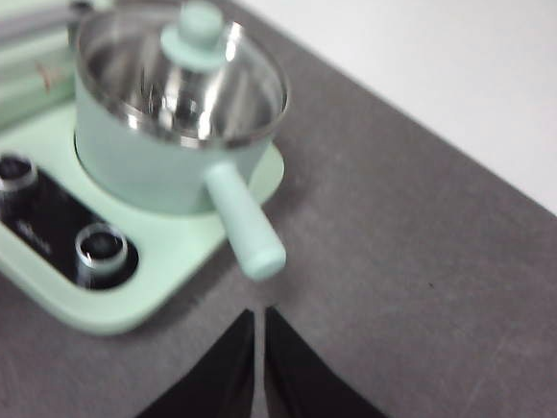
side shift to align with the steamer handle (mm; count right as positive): -9
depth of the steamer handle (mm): 288
